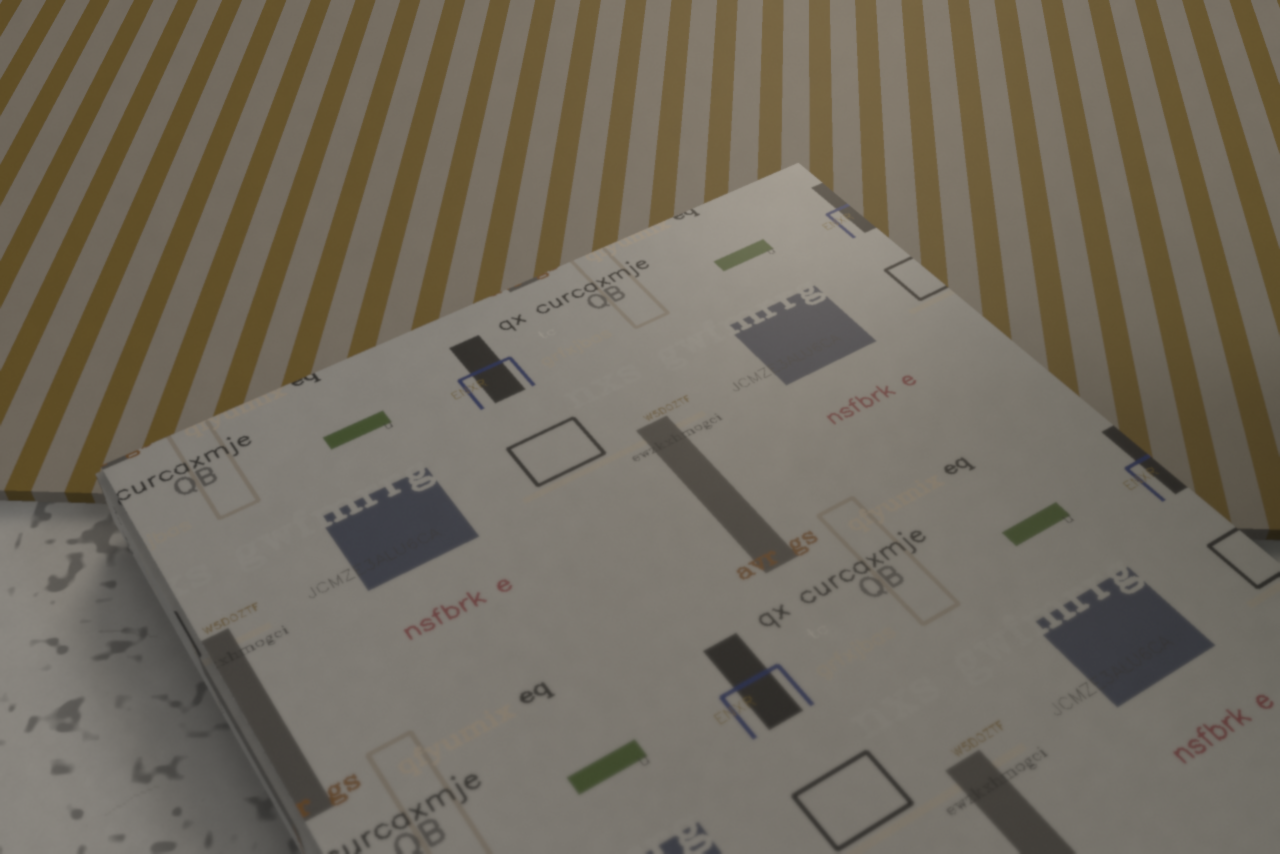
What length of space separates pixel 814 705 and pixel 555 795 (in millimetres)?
32

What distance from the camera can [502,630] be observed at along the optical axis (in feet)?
0.67

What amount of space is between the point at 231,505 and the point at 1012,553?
0.10 m

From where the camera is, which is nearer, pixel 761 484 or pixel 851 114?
pixel 761 484

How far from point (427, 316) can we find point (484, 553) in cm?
6.0

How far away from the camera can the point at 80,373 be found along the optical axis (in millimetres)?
255

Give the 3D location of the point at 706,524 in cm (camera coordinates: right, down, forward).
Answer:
(0.9, 1.3, 21.6)

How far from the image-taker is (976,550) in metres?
0.21

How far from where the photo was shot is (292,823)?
0.19 metres

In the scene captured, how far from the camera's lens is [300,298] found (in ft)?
0.87

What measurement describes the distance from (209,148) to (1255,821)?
20.3 centimetres

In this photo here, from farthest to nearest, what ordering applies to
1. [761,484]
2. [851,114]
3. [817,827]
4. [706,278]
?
[851,114], [706,278], [761,484], [817,827]

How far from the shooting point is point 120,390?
0.25m

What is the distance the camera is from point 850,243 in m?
0.25

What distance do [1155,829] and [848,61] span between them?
0.548ft

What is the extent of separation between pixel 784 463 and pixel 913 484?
0.02 metres

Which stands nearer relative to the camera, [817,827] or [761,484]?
[817,827]

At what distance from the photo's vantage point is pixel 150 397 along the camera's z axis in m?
0.25

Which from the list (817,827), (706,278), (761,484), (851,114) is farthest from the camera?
(851,114)

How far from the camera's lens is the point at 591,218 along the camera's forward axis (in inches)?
10.91

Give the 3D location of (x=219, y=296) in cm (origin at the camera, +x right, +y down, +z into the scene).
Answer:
(-6.7, -2.1, 26.6)

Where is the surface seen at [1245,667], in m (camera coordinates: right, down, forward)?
(0.072, 0.028, 0.198)
